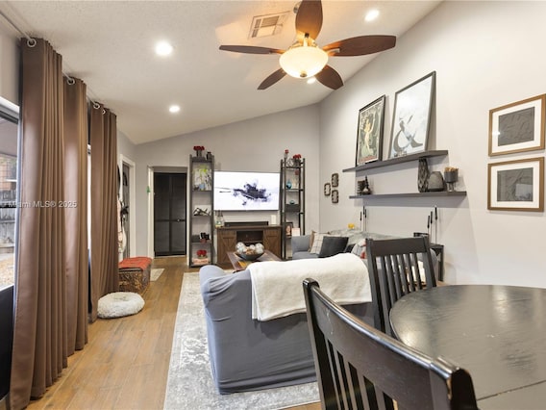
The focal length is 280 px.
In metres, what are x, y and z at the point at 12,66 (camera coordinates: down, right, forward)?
(-0.88, -1.65, 1.72)

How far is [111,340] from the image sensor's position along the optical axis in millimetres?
2576

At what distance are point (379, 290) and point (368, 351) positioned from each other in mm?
1214

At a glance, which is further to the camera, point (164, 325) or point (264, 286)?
point (164, 325)

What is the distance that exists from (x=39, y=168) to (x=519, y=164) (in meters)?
3.68

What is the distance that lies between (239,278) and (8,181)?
174 cm

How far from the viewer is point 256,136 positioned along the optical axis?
238 inches

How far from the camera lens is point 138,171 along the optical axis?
557 centimetres

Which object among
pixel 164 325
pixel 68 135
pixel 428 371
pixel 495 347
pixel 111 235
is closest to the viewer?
pixel 428 371

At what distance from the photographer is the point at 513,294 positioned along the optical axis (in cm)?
141

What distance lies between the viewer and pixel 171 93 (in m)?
3.40

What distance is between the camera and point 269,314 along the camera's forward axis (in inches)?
71.8

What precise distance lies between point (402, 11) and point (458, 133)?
151cm

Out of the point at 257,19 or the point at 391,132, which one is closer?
the point at 257,19

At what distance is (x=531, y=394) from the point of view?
66cm

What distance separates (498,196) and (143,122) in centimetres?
453

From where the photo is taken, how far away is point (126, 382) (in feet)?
6.49

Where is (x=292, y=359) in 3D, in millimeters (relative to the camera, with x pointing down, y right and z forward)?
(1068, 132, 1963)

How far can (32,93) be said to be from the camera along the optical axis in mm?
1756

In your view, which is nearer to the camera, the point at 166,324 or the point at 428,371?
the point at 428,371

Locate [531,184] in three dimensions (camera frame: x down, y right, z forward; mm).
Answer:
(-170, 2114, 2413)

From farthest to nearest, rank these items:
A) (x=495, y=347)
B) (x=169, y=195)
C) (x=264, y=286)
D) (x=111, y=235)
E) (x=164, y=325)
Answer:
(x=169, y=195) > (x=111, y=235) > (x=164, y=325) > (x=264, y=286) > (x=495, y=347)

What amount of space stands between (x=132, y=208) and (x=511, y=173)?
220 inches
